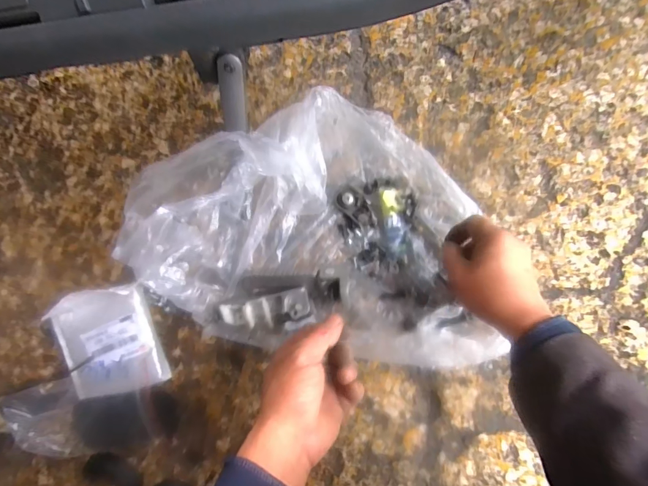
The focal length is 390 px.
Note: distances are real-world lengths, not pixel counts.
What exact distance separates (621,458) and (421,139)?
36.2 centimetres

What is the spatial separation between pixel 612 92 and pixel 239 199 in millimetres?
461

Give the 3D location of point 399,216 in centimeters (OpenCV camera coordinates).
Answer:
(9.1, -3.2, 47.1)

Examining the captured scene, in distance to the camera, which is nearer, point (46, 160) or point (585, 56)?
point (585, 56)

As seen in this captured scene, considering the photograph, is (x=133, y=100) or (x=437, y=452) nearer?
(x=437, y=452)

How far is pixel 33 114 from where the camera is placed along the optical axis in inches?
22.05

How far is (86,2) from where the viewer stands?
247 mm

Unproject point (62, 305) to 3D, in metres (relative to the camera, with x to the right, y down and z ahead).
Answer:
(-0.330, 0.078, 0.492)

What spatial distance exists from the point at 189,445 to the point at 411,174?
43.3 cm

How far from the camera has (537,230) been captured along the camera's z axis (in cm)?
45.5

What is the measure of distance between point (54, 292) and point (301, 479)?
435 millimetres

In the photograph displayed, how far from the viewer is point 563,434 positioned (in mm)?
273

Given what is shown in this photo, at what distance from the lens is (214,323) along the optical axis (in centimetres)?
47.6

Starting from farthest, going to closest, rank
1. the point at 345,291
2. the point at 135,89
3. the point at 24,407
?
the point at 135,89 > the point at 24,407 > the point at 345,291

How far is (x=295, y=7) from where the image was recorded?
237mm

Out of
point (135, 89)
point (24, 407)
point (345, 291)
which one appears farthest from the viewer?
point (135, 89)

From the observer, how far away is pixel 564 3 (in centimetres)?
47.2

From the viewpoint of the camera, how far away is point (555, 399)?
0.280 metres

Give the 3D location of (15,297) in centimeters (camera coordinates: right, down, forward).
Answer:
(-42.8, 7.6, 54.0)

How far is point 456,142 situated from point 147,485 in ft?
1.879

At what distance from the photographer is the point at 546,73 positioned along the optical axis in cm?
46.8

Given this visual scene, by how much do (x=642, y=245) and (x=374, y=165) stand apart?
1.039 feet

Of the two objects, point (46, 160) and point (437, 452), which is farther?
point (46, 160)
